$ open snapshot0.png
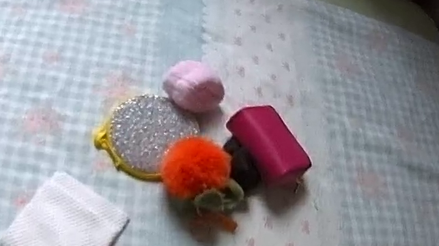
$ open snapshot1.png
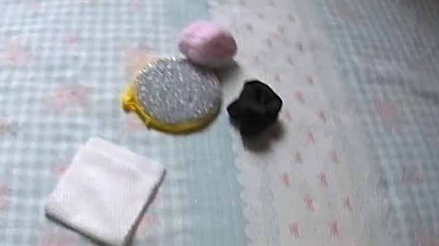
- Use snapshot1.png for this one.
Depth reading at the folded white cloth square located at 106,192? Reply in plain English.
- Approximately 45.1 cm.
